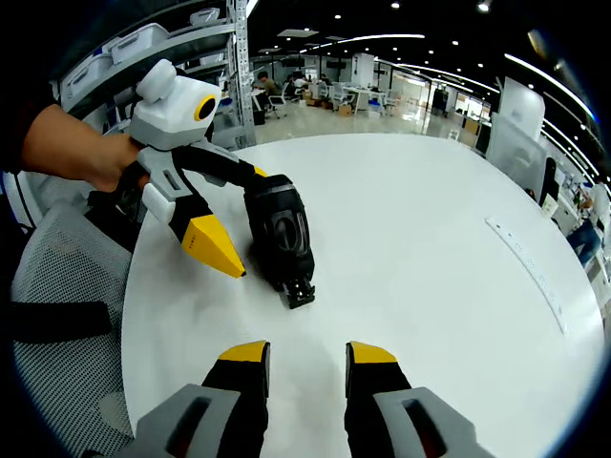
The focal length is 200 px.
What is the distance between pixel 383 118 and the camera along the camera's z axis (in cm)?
346.5

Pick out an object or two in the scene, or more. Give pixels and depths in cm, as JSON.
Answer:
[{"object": "tape measure", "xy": [282, 234], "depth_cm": 16.7}]

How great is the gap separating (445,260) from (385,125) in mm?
3835

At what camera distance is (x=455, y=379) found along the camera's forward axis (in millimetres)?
119

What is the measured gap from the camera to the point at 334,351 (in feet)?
0.506

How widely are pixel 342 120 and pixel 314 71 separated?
8.869 feet

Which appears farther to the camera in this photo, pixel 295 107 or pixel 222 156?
pixel 295 107

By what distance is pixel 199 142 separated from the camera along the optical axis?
0.577ft

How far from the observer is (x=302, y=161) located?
390mm

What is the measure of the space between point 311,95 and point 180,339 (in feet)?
16.948

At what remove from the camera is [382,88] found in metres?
3.845

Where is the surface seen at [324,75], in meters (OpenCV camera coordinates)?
(0.429, -4.613, 4.141)

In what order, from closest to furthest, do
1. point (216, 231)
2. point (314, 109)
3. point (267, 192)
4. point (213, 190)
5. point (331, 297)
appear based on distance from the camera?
point (216, 231) → point (267, 192) → point (331, 297) → point (213, 190) → point (314, 109)

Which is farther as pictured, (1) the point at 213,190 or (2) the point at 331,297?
(1) the point at 213,190

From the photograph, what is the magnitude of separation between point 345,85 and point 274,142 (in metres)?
4.278

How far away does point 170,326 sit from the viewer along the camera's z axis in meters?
0.162

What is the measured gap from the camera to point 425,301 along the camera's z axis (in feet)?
0.592

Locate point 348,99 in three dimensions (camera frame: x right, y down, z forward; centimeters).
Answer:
(83.0, -295.0, 333.0)
